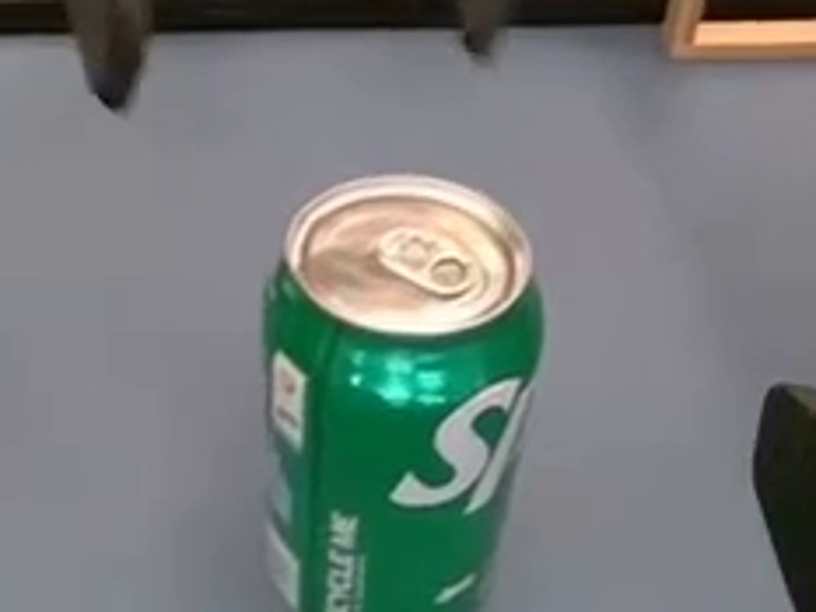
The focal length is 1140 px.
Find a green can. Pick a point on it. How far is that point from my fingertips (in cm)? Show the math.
Where the fingertips would meet: pixel (373, 432), depth ≈ 10.9 cm
Green can: pixel (404, 292), depth ≈ 24.7 cm
Ahead = object depth - fingertip depth = 24.7 - 10.9 = 13.8 cm
Right of the fingertips ≈ 2.0 cm
Down from the fingertips ≈ -0.7 cm
Distance = sqrt(ahead^2 + right^2 + down^2) = sqrt(13.8^2 + 2.0^2 + (-0.7)^2) = 14.0 cm
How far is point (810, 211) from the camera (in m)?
0.45
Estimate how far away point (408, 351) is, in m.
0.24
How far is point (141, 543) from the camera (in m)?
0.34
